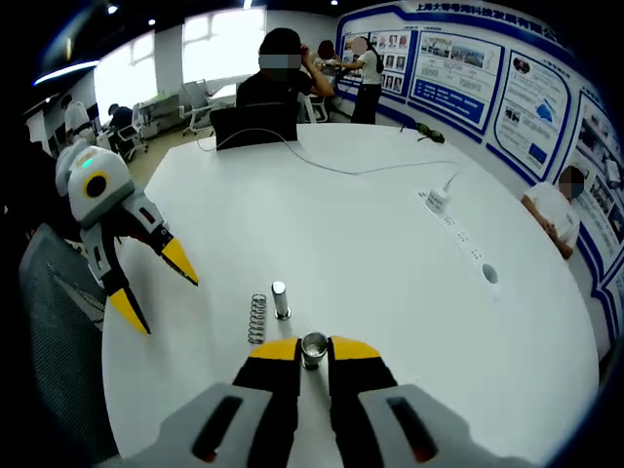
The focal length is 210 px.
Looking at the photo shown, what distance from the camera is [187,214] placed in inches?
11.77

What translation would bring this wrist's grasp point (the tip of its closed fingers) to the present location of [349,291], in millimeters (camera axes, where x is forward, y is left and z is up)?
(104, -35, 5)

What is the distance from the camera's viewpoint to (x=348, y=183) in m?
0.383

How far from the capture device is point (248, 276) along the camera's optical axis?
232 mm

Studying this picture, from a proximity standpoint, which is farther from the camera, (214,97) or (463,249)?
(214,97)

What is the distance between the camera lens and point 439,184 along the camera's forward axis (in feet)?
1.411

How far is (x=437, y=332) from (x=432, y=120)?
256.9cm

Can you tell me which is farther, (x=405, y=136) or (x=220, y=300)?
(x=405, y=136)

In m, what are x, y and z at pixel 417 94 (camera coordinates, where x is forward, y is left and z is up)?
(1.853, -1.284, 1.850)

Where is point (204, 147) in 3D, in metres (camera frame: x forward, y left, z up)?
(0.498, 0.328, 0.276)

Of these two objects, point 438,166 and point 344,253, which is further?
point 438,166

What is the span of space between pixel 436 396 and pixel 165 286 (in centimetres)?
34.3

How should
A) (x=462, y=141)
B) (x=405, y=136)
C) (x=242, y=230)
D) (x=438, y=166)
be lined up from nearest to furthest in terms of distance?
(x=242, y=230)
(x=438, y=166)
(x=405, y=136)
(x=462, y=141)

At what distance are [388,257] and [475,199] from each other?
0.379 m

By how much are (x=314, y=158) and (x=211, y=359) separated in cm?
43.5

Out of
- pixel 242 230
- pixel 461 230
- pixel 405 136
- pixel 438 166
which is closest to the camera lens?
pixel 242 230

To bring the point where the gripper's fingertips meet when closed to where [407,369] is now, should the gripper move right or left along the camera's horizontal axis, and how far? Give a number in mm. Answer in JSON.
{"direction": "right", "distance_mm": 90}

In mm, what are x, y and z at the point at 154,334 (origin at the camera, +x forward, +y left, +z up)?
(163, 184, -107)

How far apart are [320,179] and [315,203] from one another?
0.077m

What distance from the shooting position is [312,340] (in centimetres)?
12.2

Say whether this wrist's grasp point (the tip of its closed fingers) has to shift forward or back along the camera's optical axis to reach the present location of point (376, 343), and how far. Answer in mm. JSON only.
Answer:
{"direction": "forward", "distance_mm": 62}

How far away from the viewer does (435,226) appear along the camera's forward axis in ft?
1.050

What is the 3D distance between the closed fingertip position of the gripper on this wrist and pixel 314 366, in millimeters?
66

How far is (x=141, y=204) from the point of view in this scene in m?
0.154

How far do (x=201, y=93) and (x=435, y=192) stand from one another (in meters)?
2.676

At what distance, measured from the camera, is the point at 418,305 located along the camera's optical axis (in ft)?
0.717

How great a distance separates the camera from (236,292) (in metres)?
0.216
